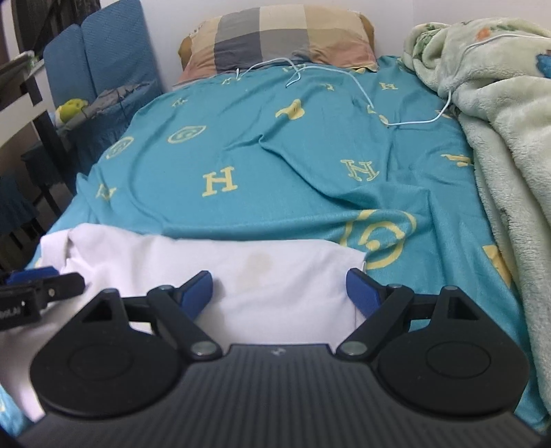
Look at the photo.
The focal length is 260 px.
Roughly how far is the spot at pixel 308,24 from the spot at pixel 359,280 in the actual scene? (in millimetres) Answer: 971 mm
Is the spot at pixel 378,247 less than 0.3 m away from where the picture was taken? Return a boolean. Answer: true
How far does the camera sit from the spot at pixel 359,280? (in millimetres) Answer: 118 mm
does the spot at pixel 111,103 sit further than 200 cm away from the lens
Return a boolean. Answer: false
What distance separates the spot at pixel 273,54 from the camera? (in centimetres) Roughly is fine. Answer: 75 cm
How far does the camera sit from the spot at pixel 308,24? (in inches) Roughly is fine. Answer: 30 in
